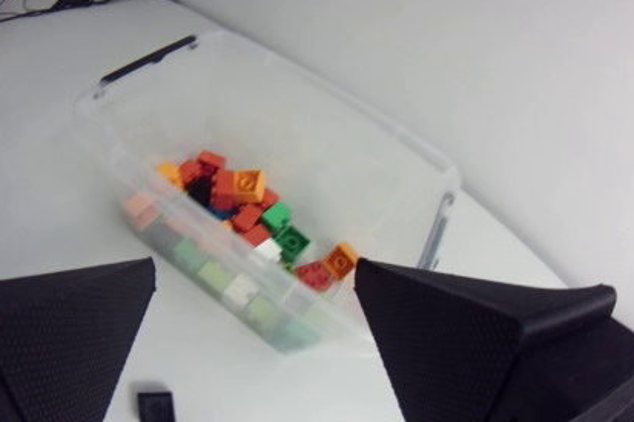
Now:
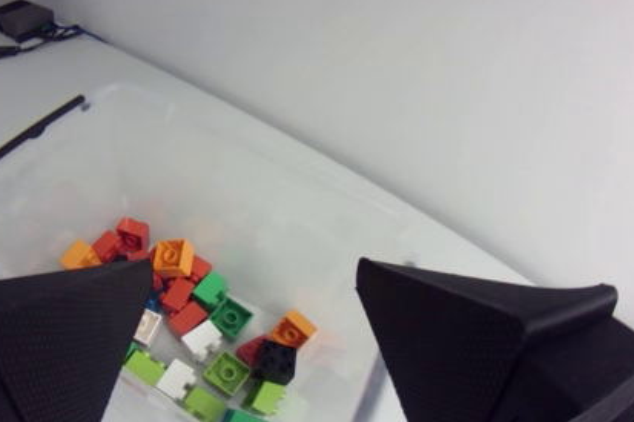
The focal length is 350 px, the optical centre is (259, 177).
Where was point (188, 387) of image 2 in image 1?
[250, 296]
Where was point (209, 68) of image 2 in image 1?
[279, 35]
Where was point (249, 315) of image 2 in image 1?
[307, 242]
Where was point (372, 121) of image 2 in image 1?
[422, 98]
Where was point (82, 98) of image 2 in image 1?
[192, 38]
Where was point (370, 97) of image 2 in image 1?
[422, 76]
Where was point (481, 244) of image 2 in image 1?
[506, 223]
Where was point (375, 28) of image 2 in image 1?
[432, 17]
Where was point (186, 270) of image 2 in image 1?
[259, 197]
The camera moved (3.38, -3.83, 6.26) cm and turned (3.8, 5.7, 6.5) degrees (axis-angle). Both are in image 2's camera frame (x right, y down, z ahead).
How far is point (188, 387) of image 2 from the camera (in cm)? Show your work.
Same point in image 1: (250, 296)
Lens distortion: too large to triangulate
Estimated depth ≈ 25.4 cm
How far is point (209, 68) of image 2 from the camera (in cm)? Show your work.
Same point in image 1: (279, 35)
Lens distortion: too large to triangulate
Estimated depth ≈ 60.1 cm
